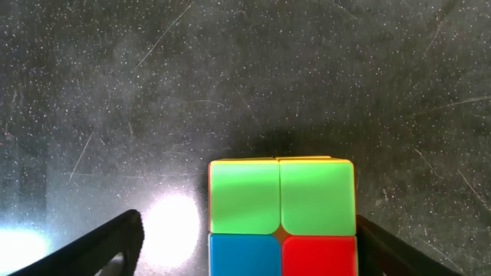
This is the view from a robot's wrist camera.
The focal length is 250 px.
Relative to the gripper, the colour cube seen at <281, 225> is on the right.
